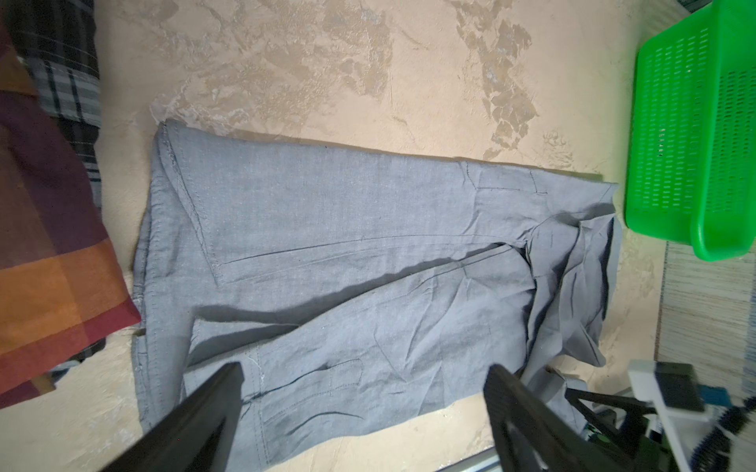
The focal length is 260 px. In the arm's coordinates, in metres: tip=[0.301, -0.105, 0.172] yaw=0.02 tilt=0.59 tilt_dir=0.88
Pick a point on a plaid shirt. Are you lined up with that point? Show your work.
Plaid shirt: pixel (53, 266)
Spot straight below the gripper: (290, 285)
Gap right in the image ≈ -0.123 m
Gap up in the image ≈ 0.032 m
Image right, in the arm's axes = (cos(yaw), sin(yaw)) = (cos(0.02), sin(0.02)) = (1.000, 0.020)
Image up, in the arm's axes = (-sin(yaw), cos(yaw)) = (-0.020, 1.000)
Move = gap right × image right + gap up × image up = -0.123 × (1.000, 0.020) + 0.032 × (-0.020, 1.000) = (-0.124, 0.030) m
Target = tip + move = (0.301, -0.105) + (-0.124, 0.030) = (0.177, -0.075) m
Distance to move = √((-0.124)² + 0.030²) = 0.128 m
Lined up (within 0.02 m)? 0.128 ≥ 0.02, so no
